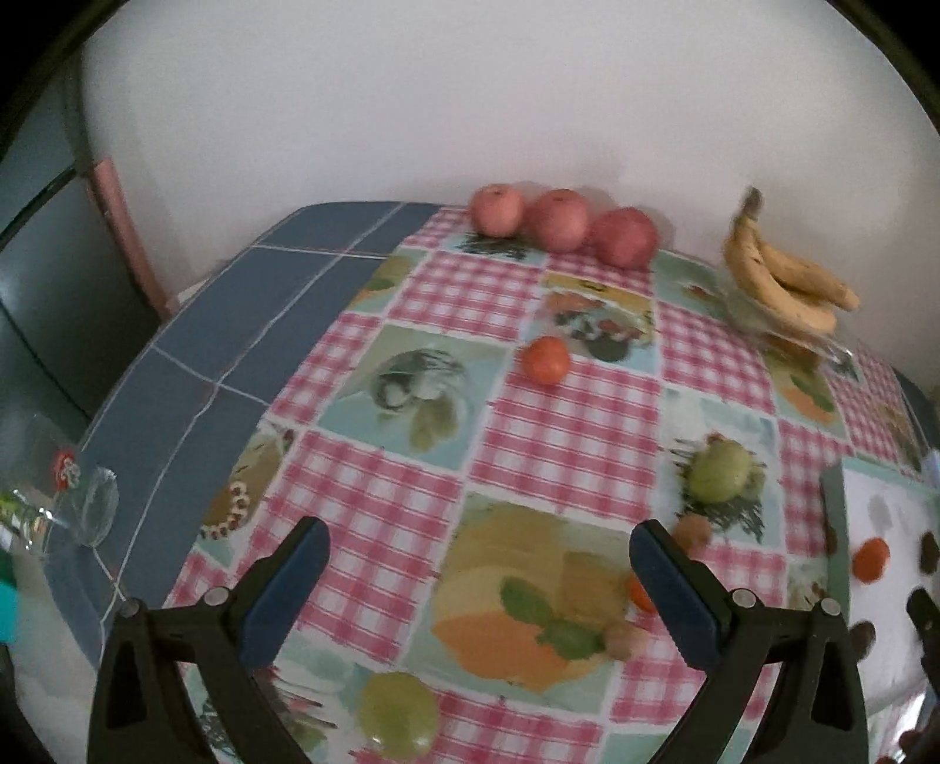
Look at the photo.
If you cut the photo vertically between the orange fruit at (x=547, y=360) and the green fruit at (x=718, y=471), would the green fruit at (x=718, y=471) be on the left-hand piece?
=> no
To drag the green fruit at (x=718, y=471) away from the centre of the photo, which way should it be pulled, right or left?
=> right
